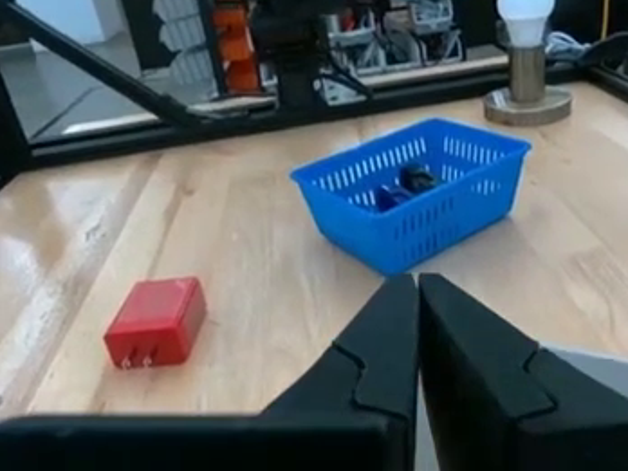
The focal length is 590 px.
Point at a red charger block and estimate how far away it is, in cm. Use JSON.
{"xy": [150, 334], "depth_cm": 34.0}
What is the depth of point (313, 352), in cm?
34.1
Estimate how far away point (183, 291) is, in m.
0.373
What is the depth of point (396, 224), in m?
0.376
